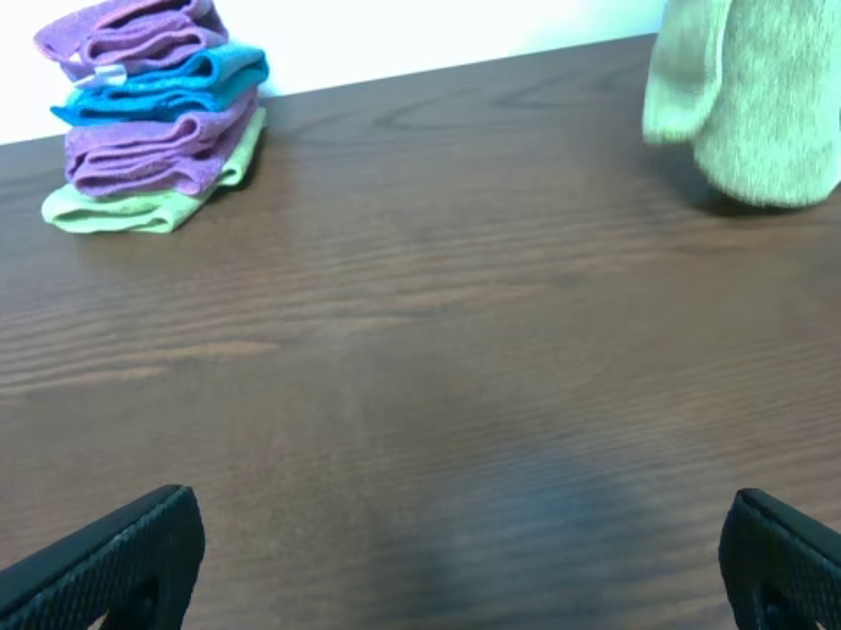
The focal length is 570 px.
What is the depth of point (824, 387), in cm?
27.0
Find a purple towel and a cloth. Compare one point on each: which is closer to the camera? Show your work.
Purple towel: pixel (130, 156), depth: about 39.9 cm
Cloth: pixel (754, 55), depth: about 30.8 cm
Compare the depths: 30.8 < 39.9
Answer: cloth
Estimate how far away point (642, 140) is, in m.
0.446
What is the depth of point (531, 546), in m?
0.228
